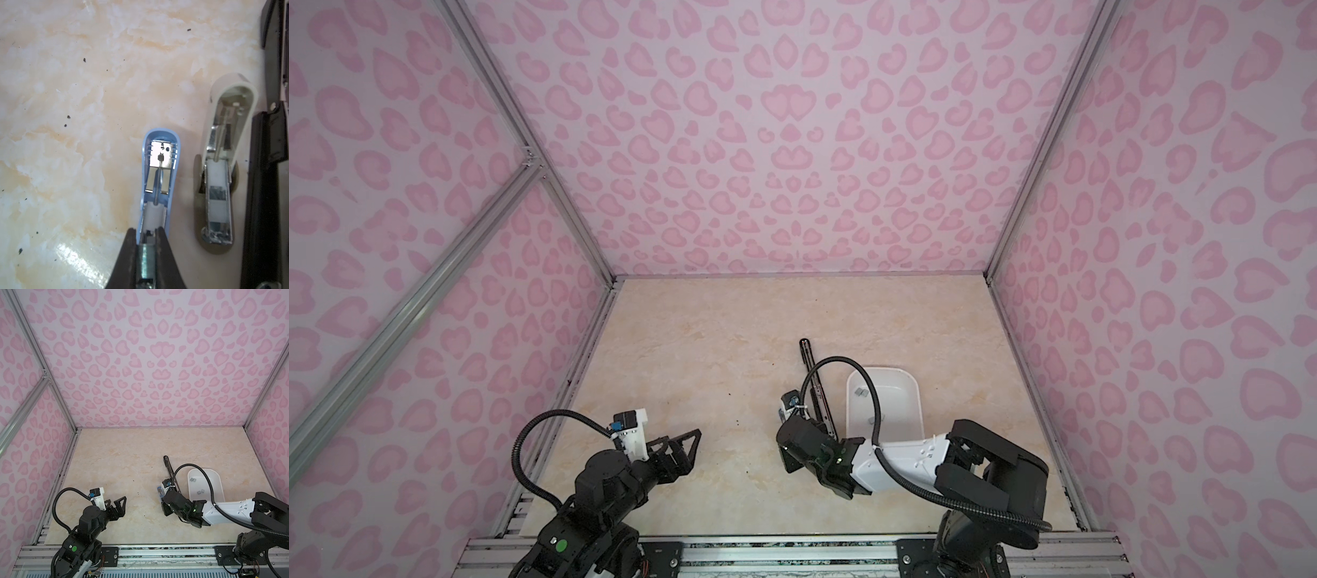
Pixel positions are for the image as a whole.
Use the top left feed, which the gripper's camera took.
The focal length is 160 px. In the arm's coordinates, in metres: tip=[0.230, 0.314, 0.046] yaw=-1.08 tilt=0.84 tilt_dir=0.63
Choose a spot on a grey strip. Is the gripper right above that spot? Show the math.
Grey strip: pixel (146, 260)
Spot straight below the gripper: (142, 237)
Offset right in the image ≈ 0.004 m
Offset up in the image ≈ -0.007 m
Image right, in the arm's axes = (cos(yaw), sin(yaw)) = (cos(-1.08), sin(-1.08)) = (0.471, -0.882)
Image up, in the arm's axes = (-sin(yaw), cos(yaw)) = (0.882, 0.471)
Move = offset right * image right + offset up * image up = 0.004 * (0.471, -0.882) + (-0.007) * (0.882, 0.471) = (-0.004, -0.007) m
Target = tip + move = (0.230, 0.314) + (-0.004, -0.007) = (0.226, 0.307) m
Distance to move = sqrt((-0.004)^2 + (-0.007)^2) = 0.008 m
Lined up (within 0.02 m)? 0.008 < 0.02, so yes
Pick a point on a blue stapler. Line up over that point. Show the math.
Blue stapler: pixel (160, 160)
Spot straight below the gripper: (142, 237)
Offset right in the image ≈ 0.012 m
Offset up in the image ≈ 0.045 m
Image right, in the arm's axes = (cos(yaw), sin(yaw)) = (cos(-1.08), sin(-1.08)) = (0.471, -0.882)
Image up, in the arm's axes = (-sin(yaw), cos(yaw)) = (0.882, 0.471)
Move = offset right * image right + offset up * image up = 0.012 * (0.471, -0.882) + 0.045 * (0.882, 0.471) = (0.045, 0.011) m
Target = tip + move = (0.230, 0.314) + (0.045, 0.011) = (0.275, 0.325) m
Distance to move = sqrt(0.045^2 + 0.011^2) = 0.046 m
Lined up already (within 0.02 m)? 0.046 >= 0.02, so no
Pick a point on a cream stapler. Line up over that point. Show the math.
Cream stapler: pixel (229, 119)
Spot straight below the gripper: (142, 237)
Offset right in the image ≈ 0.056 m
Offset up in the image ≈ 0.063 m
Image right, in the arm's axes = (cos(yaw), sin(yaw)) = (cos(-1.08), sin(-1.08)) = (0.471, -0.882)
Image up, in the arm's axes = (-sin(yaw), cos(yaw)) = (0.882, 0.471)
Move = offset right * image right + offset up * image up = 0.056 * (0.471, -0.882) + 0.063 * (0.882, 0.471) = (0.082, -0.020) m
Target = tip + move = (0.230, 0.314) + (0.082, -0.020) = (0.312, 0.294) m
Distance to move = sqrt(0.082^2 + (-0.020)^2) = 0.084 m
Lined up already (within 0.02 m)? 0.084 >= 0.02, so no
